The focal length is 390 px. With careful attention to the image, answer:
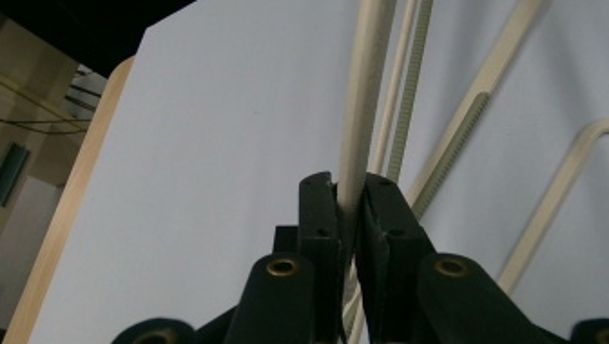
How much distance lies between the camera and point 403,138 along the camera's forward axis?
0.227 metres

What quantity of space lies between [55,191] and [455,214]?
6.971 feet

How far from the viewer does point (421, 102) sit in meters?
0.232

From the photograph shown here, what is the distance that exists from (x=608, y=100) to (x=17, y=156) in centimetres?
157.1

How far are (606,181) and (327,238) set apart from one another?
0.148 m

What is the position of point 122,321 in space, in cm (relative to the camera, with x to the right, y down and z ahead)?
(-13.3, 10.9, 28.3)

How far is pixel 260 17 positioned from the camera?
0.376 metres

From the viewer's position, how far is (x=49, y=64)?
4.741ft

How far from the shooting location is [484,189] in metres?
0.188

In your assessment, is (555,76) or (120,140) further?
(120,140)

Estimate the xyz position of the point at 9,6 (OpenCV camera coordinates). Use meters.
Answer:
(-0.834, -0.470, 1.119)

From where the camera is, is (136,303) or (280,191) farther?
(136,303)

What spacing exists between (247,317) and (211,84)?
335 mm

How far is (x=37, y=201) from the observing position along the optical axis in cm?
193.9

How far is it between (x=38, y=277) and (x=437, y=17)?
460 millimetres

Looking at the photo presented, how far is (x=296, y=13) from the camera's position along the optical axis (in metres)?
0.346

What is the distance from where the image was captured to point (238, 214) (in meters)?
0.271

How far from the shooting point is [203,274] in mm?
261

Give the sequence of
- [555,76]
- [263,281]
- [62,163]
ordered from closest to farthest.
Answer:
1. [263,281]
2. [555,76]
3. [62,163]

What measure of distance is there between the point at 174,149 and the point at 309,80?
13.9 cm

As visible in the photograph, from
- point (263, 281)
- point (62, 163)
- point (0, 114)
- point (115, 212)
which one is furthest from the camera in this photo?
point (62, 163)

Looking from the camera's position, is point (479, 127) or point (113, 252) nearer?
point (479, 127)

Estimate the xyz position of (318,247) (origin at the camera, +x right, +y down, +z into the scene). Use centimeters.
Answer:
(0.3, 1.5, 7.8)
